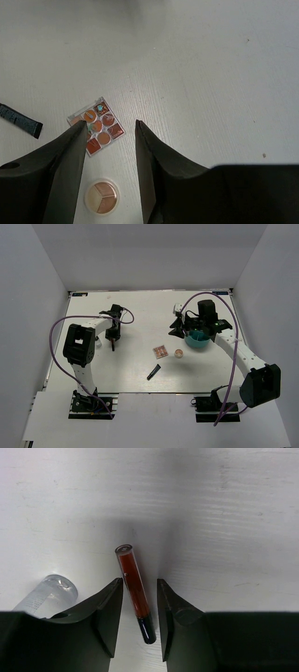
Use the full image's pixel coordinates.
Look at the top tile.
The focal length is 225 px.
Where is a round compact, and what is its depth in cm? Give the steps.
Pixel: (100, 197)
Endpoints: (100, 181), (100, 214)
Apparent size = 214 − 181 = 33 px
True size ≈ 4.4 cm
Depth = focal length × true size / apparent size = 225 × 4.4 / 33 = 30.0 cm
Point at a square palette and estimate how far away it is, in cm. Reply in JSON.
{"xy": [97, 127], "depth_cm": 34.8}
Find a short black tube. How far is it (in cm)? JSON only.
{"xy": [13, 118], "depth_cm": 33.3}
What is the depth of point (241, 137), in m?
0.362
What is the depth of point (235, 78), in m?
0.390
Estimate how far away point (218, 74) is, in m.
0.390
